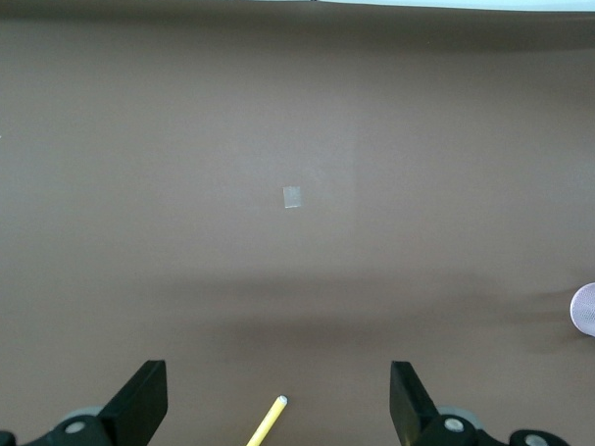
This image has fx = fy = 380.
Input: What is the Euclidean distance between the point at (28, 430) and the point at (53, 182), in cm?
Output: Somewhere around 36 cm.
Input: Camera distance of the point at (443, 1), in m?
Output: Estimated at 0.55 m.
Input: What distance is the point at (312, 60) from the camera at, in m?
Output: About 0.54 m from the camera.
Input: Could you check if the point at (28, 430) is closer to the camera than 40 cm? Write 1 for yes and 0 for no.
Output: 0
